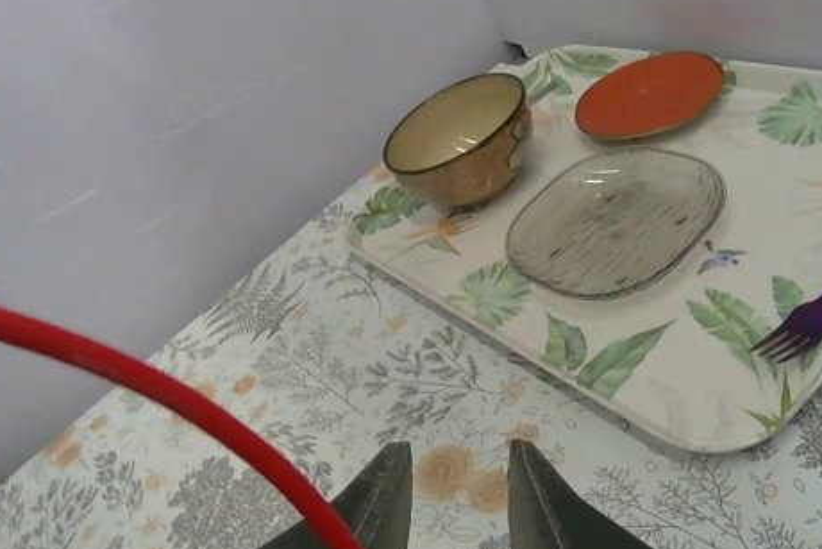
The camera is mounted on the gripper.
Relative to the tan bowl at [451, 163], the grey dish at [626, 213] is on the right in the image.
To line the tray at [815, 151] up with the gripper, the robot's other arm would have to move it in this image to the left.
